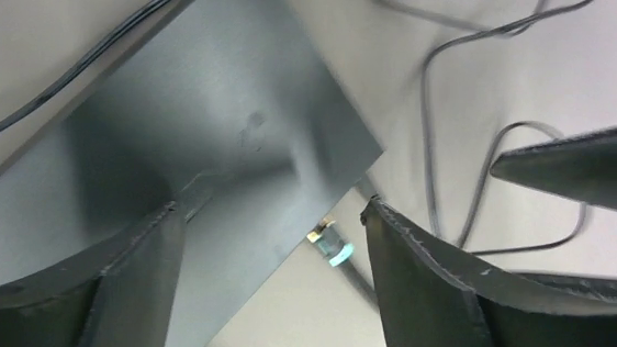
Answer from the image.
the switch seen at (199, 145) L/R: left
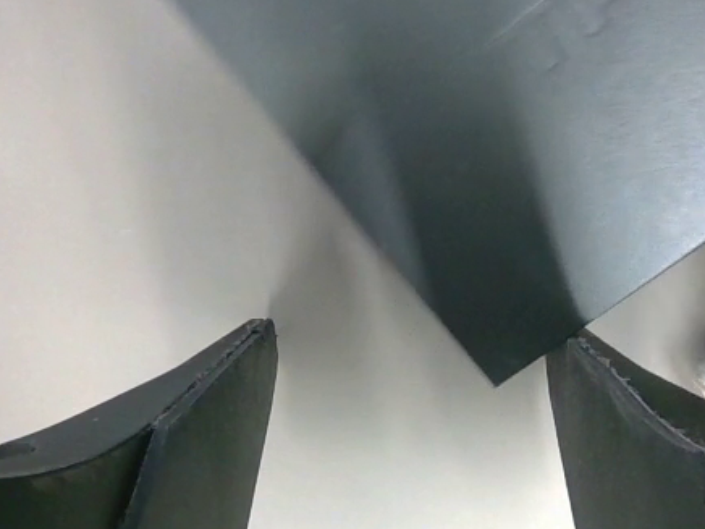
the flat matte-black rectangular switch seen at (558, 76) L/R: right
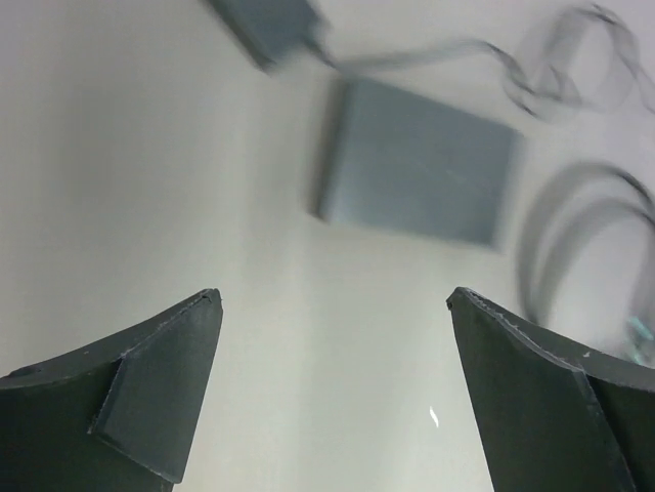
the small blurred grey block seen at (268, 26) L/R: left
